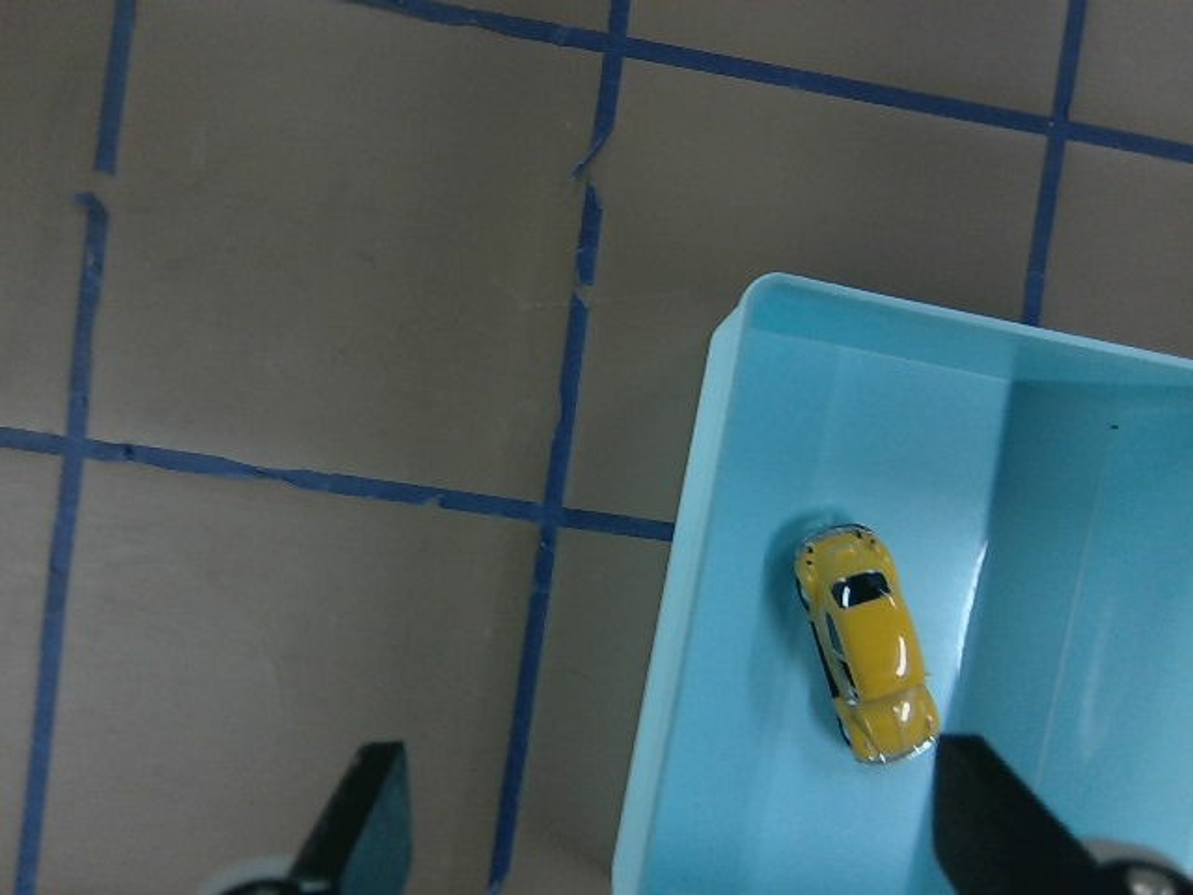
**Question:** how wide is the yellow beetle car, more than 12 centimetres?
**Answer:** No

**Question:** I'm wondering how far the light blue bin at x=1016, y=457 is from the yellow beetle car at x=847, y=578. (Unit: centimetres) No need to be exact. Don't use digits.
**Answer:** Twelve centimetres

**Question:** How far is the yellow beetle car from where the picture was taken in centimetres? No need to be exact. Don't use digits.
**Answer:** Forty-two centimetres

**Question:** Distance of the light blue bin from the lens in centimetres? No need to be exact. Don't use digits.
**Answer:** Forty-six centimetres

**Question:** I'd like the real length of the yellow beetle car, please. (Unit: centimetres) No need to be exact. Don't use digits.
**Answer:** Twelve centimetres

